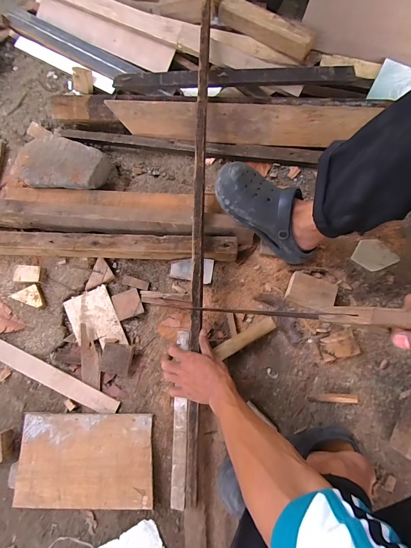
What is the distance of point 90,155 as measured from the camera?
2.272 ft

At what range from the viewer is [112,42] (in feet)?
2.663

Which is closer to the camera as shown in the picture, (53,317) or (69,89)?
(53,317)

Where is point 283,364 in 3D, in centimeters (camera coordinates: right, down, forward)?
(16.9, 19.7, 64.7)

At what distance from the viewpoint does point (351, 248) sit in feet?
2.357

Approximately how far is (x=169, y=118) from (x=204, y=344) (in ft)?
1.832

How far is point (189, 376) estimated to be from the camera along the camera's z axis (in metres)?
0.528

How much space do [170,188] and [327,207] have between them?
392mm

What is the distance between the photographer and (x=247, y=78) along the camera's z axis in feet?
2.374

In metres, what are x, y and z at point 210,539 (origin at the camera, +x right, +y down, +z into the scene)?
(0.010, 0.490, 0.547)

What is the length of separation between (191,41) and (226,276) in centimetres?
60.1

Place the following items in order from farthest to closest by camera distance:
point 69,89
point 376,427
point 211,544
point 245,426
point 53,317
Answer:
point 69,89, point 53,317, point 376,427, point 211,544, point 245,426

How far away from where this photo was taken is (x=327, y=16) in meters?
0.760

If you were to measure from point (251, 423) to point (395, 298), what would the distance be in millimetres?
517

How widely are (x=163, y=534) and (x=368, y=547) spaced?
555 mm

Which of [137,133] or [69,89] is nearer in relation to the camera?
[137,133]

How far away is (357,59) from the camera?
80.3 cm

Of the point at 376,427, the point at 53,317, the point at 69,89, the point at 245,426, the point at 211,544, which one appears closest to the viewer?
the point at 245,426

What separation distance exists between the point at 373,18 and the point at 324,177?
1.834ft

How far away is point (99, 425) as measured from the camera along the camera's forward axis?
2.004 feet

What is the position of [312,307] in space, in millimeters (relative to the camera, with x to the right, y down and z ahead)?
(240, 76, 664)

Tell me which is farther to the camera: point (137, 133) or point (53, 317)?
point (137, 133)

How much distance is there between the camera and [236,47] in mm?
771
